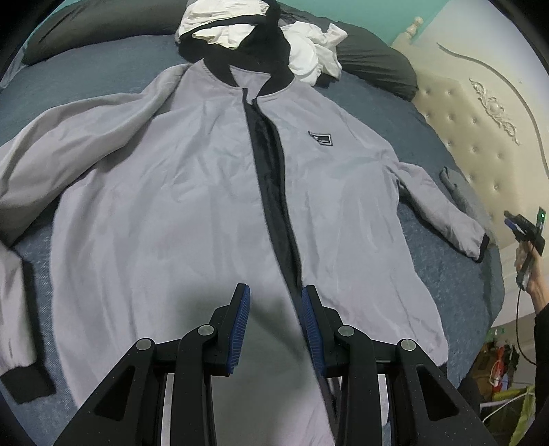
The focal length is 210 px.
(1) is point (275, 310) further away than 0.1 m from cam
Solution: yes
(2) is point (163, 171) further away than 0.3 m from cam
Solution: no
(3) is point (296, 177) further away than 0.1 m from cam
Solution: yes
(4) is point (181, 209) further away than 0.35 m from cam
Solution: no
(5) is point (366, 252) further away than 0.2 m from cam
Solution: yes
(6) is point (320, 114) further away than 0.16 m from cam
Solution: yes
